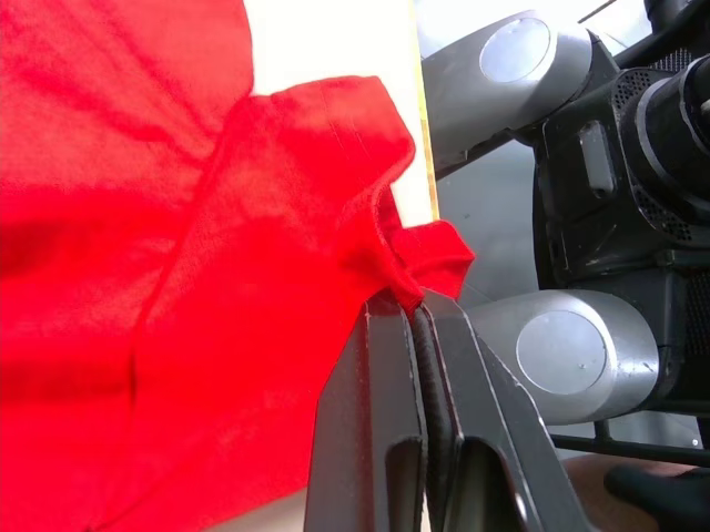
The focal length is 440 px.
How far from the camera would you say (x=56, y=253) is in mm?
119

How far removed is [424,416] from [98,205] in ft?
0.362

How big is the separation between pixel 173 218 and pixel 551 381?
9.77 inches

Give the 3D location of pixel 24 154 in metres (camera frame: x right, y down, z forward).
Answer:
(-0.094, -0.031, 0.123)

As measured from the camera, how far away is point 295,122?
143 millimetres

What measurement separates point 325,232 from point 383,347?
0.063 meters

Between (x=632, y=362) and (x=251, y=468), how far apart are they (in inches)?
9.61

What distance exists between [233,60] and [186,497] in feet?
0.457

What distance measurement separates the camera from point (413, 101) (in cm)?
18.6

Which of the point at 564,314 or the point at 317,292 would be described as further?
the point at 564,314

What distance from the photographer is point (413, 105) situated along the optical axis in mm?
185

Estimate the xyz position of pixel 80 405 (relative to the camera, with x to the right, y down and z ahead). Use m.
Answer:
(-0.072, 0.037, 0.114)

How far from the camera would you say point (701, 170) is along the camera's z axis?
21.7cm

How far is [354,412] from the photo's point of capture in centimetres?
6.2

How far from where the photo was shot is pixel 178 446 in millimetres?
115

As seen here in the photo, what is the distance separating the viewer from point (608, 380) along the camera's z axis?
261 millimetres

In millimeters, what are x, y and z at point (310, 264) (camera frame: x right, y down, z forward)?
(-13, 0, 125)

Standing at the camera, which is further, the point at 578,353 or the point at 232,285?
the point at 578,353

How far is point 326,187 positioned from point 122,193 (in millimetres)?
60

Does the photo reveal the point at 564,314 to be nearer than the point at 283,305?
No

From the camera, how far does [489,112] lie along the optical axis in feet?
1.144
